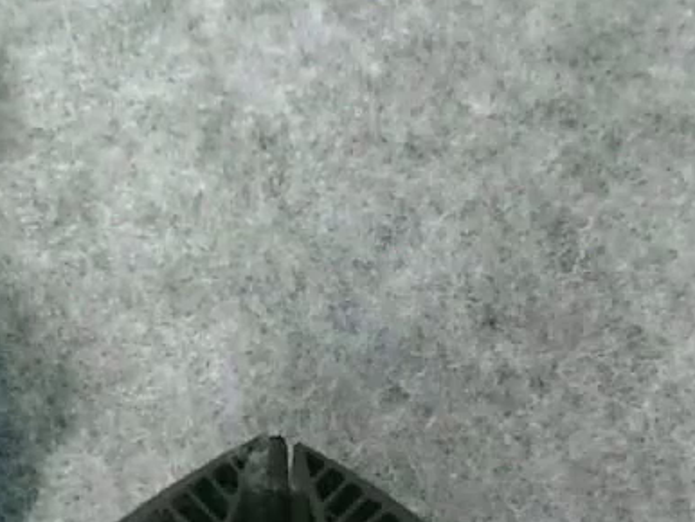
Depth reading at the point at (515, 459) in centimetres? approximately 13.4 centimetres
Give the depth of the point at (90, 234) relative to the camera. Measure in centimetres. approximately 14.2 centimetres
Find out if the point at (89, 274) is farther than 30 centimetres from the camera
Write 1 for yes and 0 for no. 0
Could you estimate how far the point at (382, 447) is from the camera in centimetres? approximately 13.5 centimetres
How far does the point at (317, 360) lie from the point of view of this shot in centimetres? approximately 13.7 centimetres
